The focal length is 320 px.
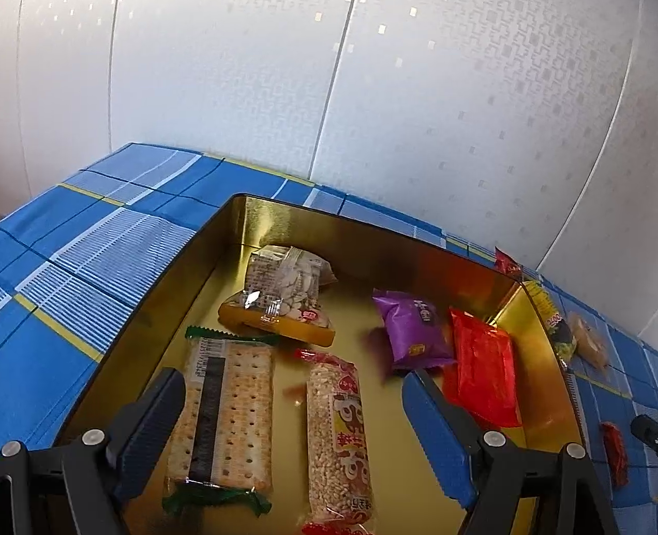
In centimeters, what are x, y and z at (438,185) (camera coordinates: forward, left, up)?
(41.4, -15.2, 11.3)

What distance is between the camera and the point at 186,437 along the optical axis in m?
0.12

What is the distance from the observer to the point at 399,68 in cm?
33.6

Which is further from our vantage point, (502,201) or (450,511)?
(502,201)

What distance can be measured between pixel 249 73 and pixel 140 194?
22.1 cm

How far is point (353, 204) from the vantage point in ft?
1.29

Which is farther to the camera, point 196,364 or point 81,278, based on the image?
point 81,278

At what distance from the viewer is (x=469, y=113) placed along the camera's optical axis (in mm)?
349

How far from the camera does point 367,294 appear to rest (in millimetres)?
272

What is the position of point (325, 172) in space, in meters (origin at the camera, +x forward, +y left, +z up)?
(0.437, 0.003, 0.133)

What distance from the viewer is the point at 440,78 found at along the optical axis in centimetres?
33.2

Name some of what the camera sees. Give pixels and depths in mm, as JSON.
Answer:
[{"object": "rice bar", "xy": [340, 446], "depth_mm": 129}, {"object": "gold box", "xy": [523, 306], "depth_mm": 250}, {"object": "cracker pack", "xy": [221, 420], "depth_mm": 134}]

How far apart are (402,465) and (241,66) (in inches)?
18.49

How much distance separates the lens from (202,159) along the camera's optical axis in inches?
15.79

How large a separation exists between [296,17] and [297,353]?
394mm

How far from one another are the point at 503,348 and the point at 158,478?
0.27m

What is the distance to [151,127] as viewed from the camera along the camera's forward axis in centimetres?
43.2

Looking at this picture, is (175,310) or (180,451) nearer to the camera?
(180,451)
